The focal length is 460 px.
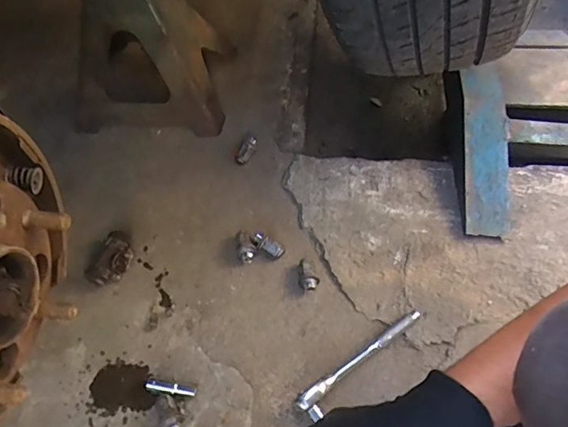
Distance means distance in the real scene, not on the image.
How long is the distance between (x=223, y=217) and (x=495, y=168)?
410mm

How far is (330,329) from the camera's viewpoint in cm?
61.8

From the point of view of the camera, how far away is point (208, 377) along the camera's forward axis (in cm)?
58.6

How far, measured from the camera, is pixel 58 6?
100.9 cm

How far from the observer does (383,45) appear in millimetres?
497

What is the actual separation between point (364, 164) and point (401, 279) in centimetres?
20.7

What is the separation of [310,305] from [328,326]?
0.126 ft

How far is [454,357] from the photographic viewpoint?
0.585 metres

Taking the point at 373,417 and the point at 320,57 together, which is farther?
the point at 320,57

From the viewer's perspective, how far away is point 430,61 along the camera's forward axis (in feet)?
1.745

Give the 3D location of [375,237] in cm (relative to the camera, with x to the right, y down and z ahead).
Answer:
(13.3, 3.6, 67.4)

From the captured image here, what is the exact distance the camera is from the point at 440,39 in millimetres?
474

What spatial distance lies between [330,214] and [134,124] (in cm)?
38.7

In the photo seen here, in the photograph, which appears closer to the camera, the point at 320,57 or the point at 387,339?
the point at 387,339

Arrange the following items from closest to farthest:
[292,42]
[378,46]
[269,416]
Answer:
[378,46]
[269,416]
[292,42]

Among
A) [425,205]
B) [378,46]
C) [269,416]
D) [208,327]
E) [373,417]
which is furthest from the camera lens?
[425,205]

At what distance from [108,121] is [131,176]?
12.9cm

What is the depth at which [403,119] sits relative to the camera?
2.943 ft

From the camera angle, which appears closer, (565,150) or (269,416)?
(269,416)

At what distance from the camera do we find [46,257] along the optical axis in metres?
0.339

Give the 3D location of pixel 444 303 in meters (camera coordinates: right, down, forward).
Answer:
(0.215, 0.122, 0.619)

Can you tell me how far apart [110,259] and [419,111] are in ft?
2.058

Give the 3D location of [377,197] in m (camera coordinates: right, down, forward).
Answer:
(0.145, -0.025, 0.714)
